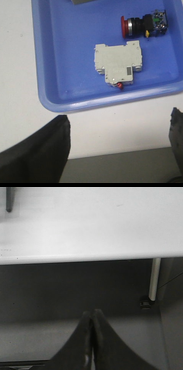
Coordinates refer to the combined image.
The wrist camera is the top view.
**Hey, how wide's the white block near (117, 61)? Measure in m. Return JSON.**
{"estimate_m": 0.076}

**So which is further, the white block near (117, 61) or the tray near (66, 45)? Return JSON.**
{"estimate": "tray"}

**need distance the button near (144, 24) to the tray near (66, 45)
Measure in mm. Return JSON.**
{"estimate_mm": 151}

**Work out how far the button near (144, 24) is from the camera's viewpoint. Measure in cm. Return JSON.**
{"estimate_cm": 31.9}

